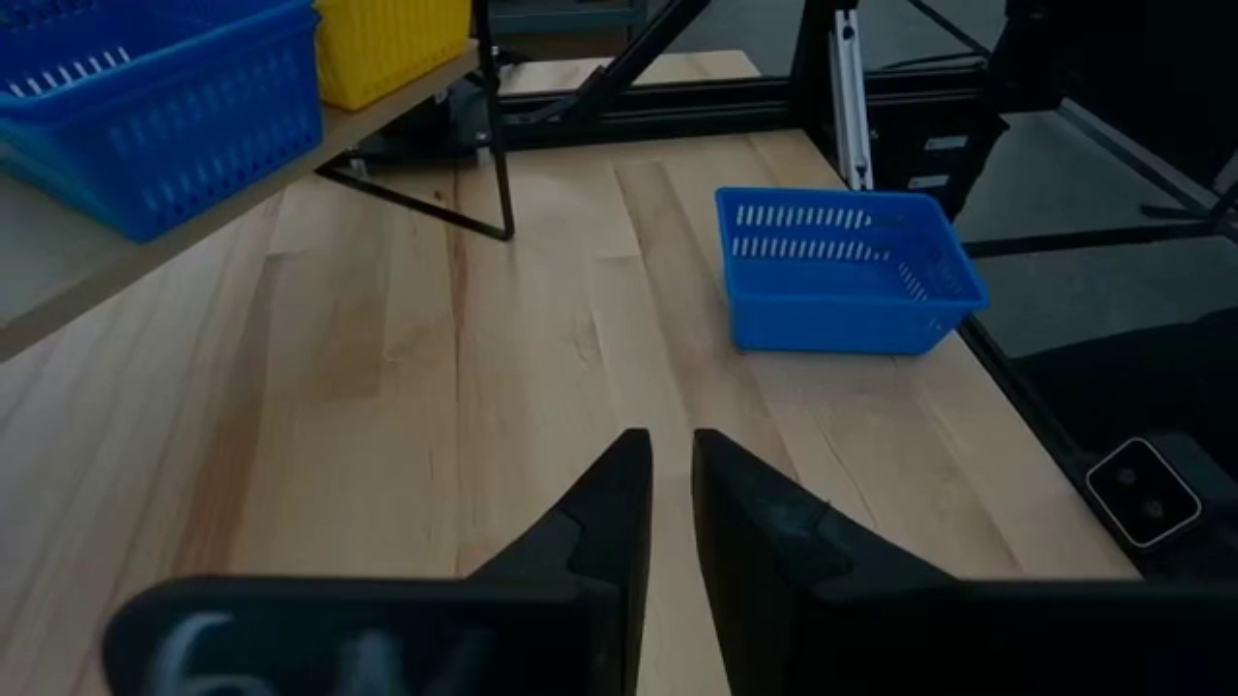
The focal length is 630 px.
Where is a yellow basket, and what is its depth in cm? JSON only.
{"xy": [389, 39], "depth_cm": 31.4}
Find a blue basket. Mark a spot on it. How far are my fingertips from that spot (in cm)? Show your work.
Where the fingertips would meet: at (681, 462), depth ≈ 11.0 cm
Blue basket: at (854, 281), depth ≈ 45.4 cm
Ahead = object depth - fingertip depth = 45.4 - 11.0 = 34.4 cm
Right of the fingertips ≈ 15.7 cm
Down from the fingertips ≈ -7.1 cm
Straight-line distance = sqrt(ahead^2 + right^2 + down^2) = sqrt(34.4^2 + 15.7^2 + (-7.1)^2) = 38.5 cm
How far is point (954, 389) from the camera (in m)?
0.388
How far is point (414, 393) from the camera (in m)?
0.379
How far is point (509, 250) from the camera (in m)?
0.473
